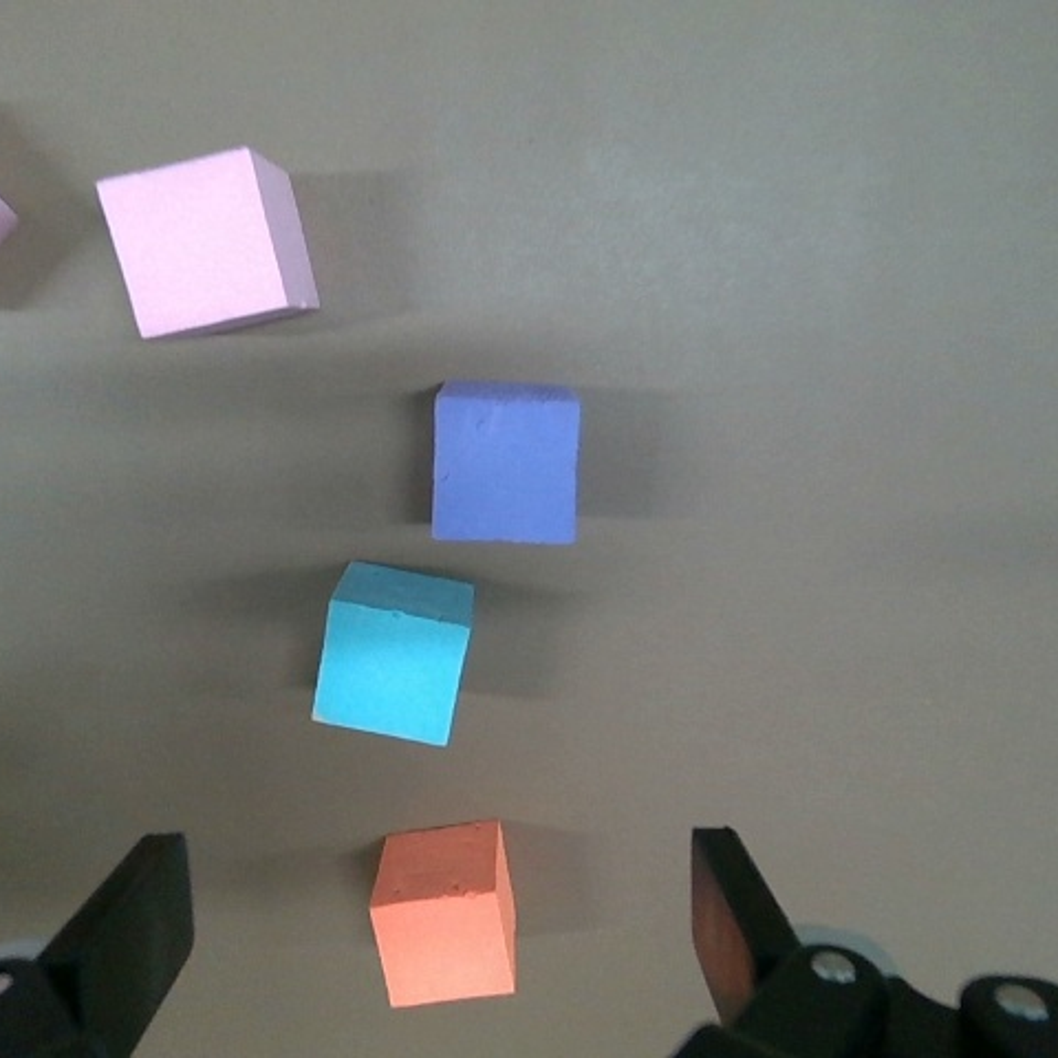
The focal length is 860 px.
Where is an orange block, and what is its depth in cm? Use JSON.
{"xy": [441, 898], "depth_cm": 40.0}
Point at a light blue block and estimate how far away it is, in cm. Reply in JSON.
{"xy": [397, 622], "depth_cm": 36.3}
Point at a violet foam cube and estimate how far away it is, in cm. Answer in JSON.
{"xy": [208, 230], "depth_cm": 32.1}
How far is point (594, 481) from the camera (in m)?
0.406
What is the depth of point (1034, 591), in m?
0.420
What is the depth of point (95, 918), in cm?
11.9
